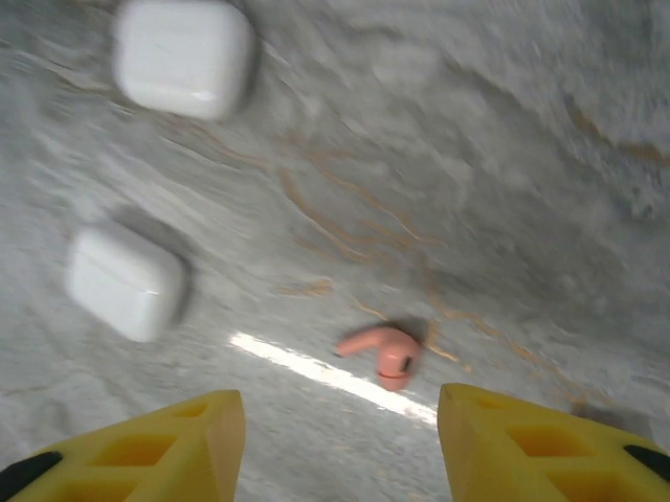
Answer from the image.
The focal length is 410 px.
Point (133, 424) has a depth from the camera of 0.073 metres.
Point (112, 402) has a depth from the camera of 0.212 metres.
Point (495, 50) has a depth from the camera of 0.134 metres.
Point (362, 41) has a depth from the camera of 0.150 metres.
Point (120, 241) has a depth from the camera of 0.180 metres.
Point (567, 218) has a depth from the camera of 0.130 metres.
